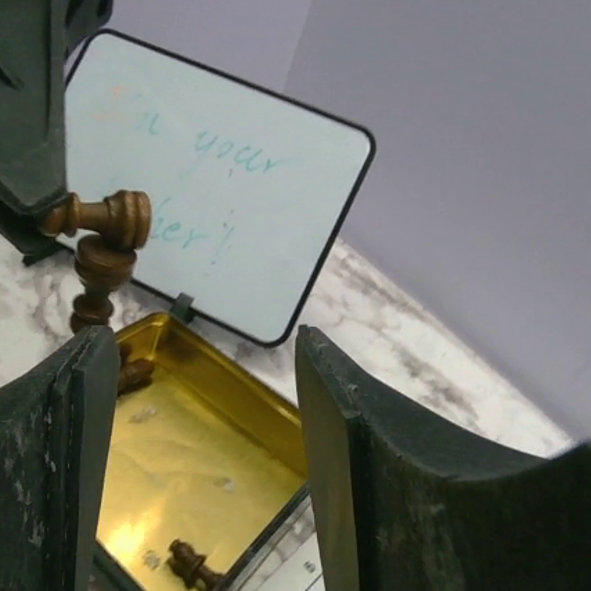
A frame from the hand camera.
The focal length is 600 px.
you're the gripper. is the board located at (248, 162) less than 20cm from your fingertips?

no

you're the gripper. is the gold tin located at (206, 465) less than 20cm from your fingertips?

no

